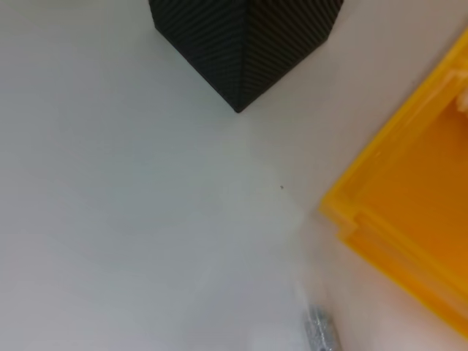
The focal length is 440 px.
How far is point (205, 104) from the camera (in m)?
0.244
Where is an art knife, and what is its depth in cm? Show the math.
Position in the image: (322, 333)
Opposite edges: (305, 333), (334, 325)
Size in the image = √((334 − 305)² + (333 − 325)²) = 30 px
Actual size ≈ 1.5 cm
Depth = focal length × actual size ÷ size in the image = 440 × 1.5 ÷ 30 = 22.0 cm
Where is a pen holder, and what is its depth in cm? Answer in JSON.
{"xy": [245, 36], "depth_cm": 17.1}
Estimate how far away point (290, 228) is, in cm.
22.8
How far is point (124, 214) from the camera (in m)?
0.227
